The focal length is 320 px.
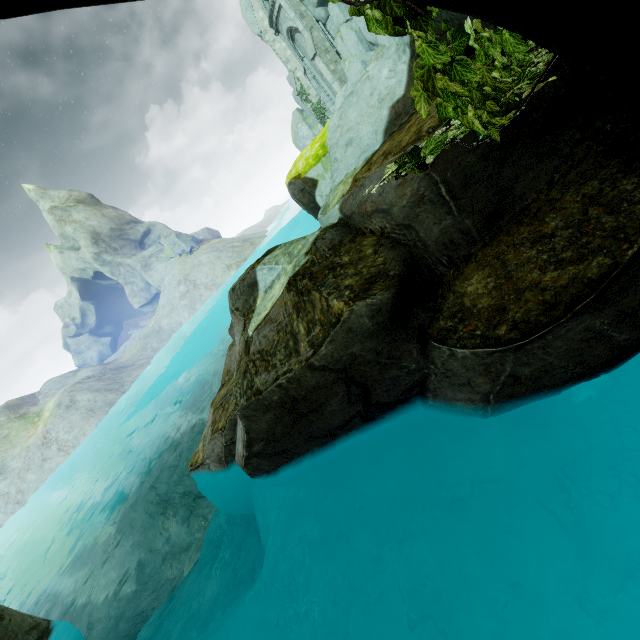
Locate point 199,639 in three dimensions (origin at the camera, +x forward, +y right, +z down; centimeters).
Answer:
(518, -195, 518)

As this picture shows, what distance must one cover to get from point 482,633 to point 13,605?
116 ft

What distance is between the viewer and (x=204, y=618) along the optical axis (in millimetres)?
6020

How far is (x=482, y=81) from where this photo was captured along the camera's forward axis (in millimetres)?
2166

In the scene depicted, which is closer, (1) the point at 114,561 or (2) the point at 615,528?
(2) the point at 615,528

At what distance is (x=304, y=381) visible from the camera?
357 cm

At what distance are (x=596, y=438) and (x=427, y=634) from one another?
80.5 inches

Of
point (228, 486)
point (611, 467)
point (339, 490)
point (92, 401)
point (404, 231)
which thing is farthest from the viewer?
point (92, 401)

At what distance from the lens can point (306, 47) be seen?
104 ft

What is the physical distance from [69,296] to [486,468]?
8270 cm

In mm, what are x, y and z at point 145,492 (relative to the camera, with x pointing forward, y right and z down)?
(22250, -12133, 11994)

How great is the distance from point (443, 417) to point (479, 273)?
5.11ft

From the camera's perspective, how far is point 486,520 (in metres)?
2.74

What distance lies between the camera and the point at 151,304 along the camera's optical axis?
2276 inches

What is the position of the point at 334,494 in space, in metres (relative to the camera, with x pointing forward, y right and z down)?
(4.14, 0.19, 2.26)

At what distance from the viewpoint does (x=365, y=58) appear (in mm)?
26891

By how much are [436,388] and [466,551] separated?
137 cm

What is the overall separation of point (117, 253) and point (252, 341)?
206ft

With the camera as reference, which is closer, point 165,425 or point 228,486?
point 228,486

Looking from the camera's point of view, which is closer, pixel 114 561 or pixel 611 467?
pixel 611 467

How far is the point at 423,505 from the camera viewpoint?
3215 millimetres

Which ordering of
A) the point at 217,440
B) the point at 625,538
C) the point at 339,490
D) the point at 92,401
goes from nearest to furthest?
the point at 625,538 < the point at 339,490 < the point at 217,440 < the point at 92,401

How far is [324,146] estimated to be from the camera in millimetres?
7102
